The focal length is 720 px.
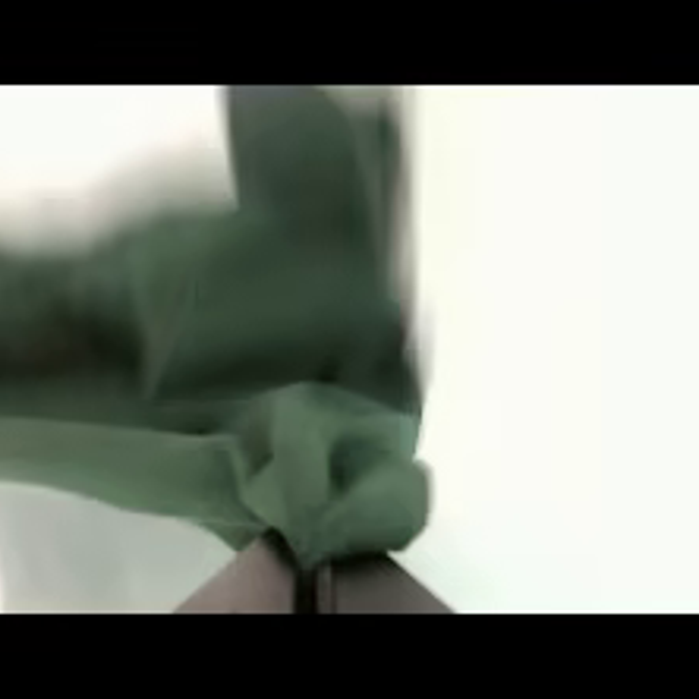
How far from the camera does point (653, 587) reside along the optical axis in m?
0.362

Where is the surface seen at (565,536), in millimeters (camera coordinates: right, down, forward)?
(114, 99, 385)

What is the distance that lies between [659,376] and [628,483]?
5.6 centimetres

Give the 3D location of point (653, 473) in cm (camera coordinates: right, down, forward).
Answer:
(15.1, 6.2, 36.8)

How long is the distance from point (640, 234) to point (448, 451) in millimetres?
150

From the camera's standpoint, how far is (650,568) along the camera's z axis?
0.367 meters

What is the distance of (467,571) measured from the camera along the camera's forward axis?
399 millimetres

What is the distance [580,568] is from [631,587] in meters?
0.025

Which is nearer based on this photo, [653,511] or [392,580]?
[392,580]

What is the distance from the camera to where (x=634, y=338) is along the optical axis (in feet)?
1.216

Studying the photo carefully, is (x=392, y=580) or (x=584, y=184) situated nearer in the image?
(x=392, y=580)

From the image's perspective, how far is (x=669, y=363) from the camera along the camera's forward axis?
364 mm

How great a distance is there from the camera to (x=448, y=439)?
413 mm

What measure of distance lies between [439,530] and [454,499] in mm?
20

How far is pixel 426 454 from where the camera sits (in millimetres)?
417

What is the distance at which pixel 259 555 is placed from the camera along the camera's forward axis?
0.510 feet

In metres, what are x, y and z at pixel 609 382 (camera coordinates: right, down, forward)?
(0.132, 0.017, 0.377)

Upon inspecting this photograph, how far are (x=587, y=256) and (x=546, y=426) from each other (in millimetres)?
91

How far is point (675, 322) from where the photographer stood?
14.24 inches

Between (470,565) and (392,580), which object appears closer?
(392,580)

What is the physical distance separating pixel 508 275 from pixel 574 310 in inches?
1.55
